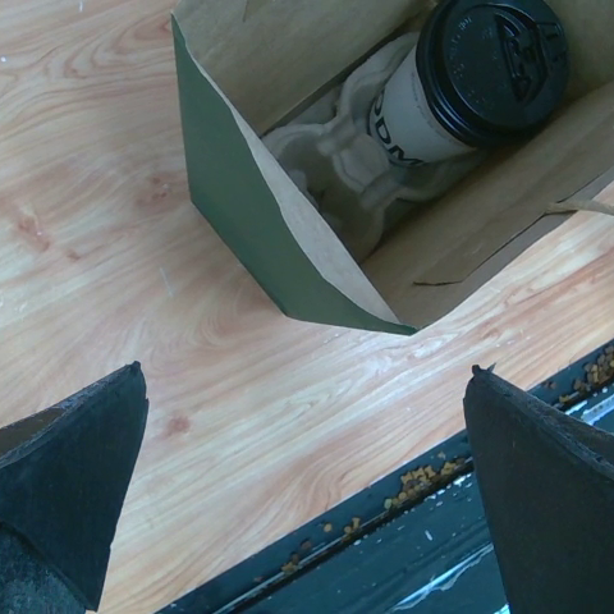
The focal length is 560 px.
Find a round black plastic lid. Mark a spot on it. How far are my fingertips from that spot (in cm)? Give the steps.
Where the fingertips would meet: pixel (305, 377), depth ≈ 14.9 cm
Round black plastic lid: pixel (490, 44), depth ≈ 29.7 cm
Forward = object depth − fingertip depth = 29.7 − 14.9 = 14.8 cm
Right of the fingertips ≈ 9.9 cm
Down from the fingertips ≈ -16.2 cm
Straight-line distance = √(forward² + right² + down²) = √(14.8² + 9.9² + (-16.2)²) = 24.1 cm
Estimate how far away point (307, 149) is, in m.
0.39
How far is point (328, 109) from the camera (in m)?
0.39
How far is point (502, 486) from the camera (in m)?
0.12
